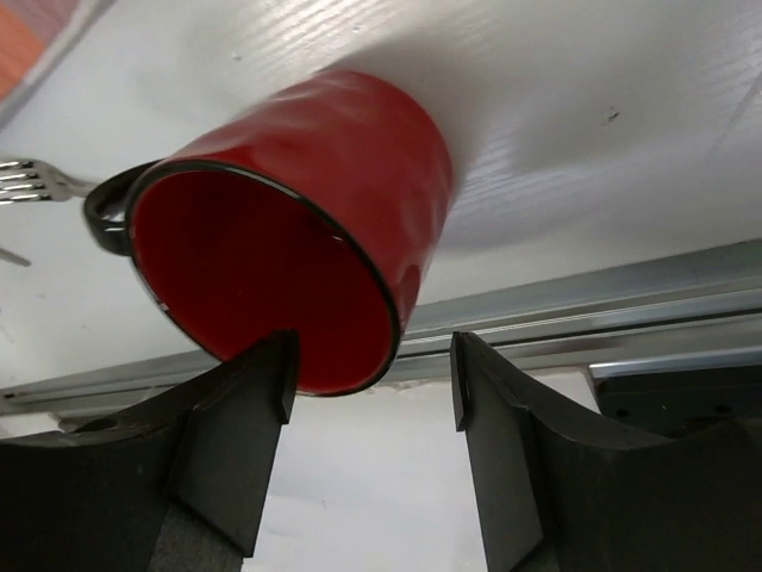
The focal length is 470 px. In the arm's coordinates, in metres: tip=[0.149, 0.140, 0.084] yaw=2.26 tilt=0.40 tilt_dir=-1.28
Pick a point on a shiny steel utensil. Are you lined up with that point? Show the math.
Shiny steel utensil: pixel (27, 179)
Spot straight below the gripper: (373, 342)
Offset right in the image ~ -0.247 m
Offset up in the image ~ -0.020 m, ignoring height (the point only appears above the landing spot because of the viewpoint)
Image right, in the arm's axes = (cos(yaw), sin(yaw)) = (cos(2.26), sin(2.26)) = (-0.636, 0.772)
Image up, in the arm's axes = (-sin(yaw), cos(yaw)) = (-0.772, -0.636)
Move = offset right * image right + offset up * image up = -0.247 * (-0.636, 0.772) + (-0.020) * (-0.772, -0.636) = (0.173, -0.178) m
Goal = tip + move = (0.149, 0.140) + (0.173, -0.178) = (0.322, -0.038) m
Distance to move = sqrt(0.173**2 + (-0.178)**2) = 0.248 m
Lined up (within 0.02 m)? 0.248 >= 0.02, so no
